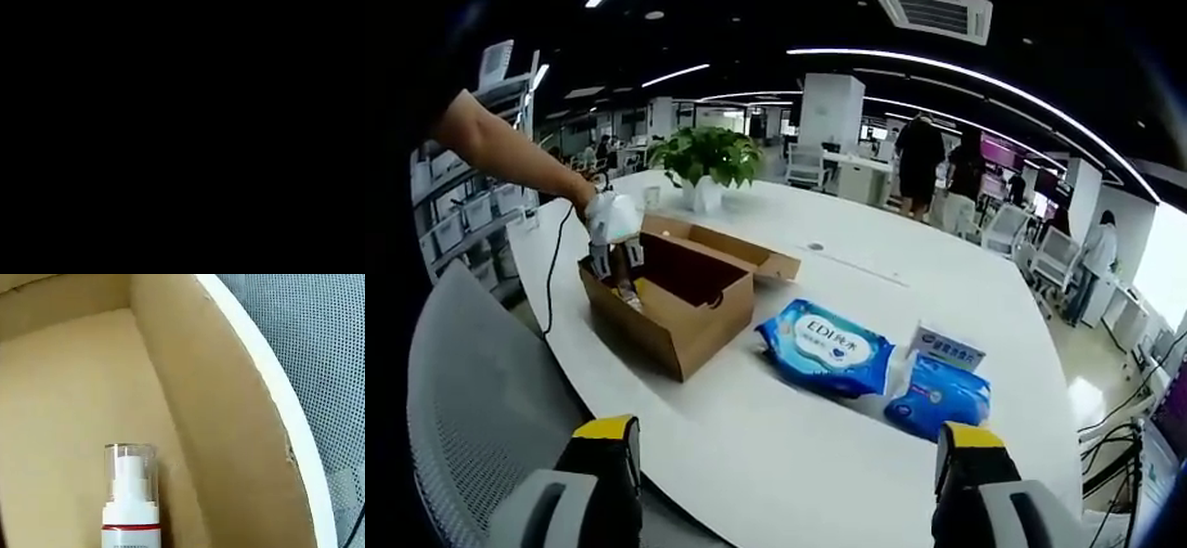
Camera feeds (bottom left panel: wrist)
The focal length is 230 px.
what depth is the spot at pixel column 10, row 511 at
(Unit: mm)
The camera is 99 mm from the spot at pixel column 10, row 511.
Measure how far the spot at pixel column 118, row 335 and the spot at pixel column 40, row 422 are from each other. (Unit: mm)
Somewhere around 91 mm.
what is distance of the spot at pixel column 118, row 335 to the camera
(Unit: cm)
Roughly 17.1 cm.
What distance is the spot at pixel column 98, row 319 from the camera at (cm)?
Maybe 17.5 cm.
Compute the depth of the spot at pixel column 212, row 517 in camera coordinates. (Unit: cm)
Estimated at 11.5 cm.
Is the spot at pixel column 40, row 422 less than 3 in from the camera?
No
